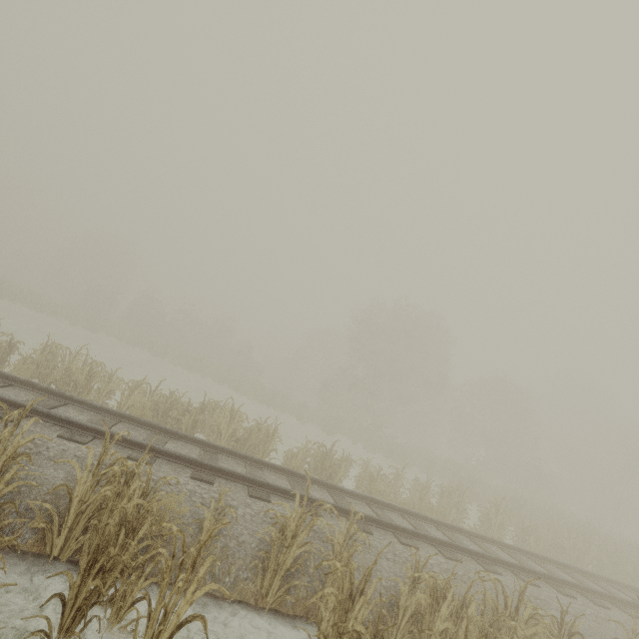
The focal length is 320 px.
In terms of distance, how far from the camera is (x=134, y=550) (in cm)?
388

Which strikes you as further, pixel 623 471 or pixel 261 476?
pixel 623 471

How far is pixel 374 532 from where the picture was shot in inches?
287

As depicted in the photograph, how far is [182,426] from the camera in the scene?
1045 cm

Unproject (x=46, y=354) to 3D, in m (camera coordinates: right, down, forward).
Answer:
(-9.21, 1.20, 10.78)

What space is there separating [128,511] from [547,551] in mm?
15933

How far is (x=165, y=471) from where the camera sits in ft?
19.9

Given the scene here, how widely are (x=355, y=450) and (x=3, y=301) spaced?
34.5 meters

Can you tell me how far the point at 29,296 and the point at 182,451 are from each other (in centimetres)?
3261

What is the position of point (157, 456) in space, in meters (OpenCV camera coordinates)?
(-3.28, 2.77, 6.45)

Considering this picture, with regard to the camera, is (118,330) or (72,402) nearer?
(72,402)

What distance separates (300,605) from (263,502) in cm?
194

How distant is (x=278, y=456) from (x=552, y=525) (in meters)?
14.5

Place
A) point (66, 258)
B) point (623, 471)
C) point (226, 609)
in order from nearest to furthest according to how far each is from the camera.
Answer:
point (226, 609) → point (623, 471) → point (66, 258)

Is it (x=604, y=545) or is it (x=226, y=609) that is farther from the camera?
(x=604, y=545)

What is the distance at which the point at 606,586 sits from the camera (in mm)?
10562

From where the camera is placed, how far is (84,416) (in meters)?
7.18

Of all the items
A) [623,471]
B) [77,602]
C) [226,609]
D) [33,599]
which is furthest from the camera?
[623,471]
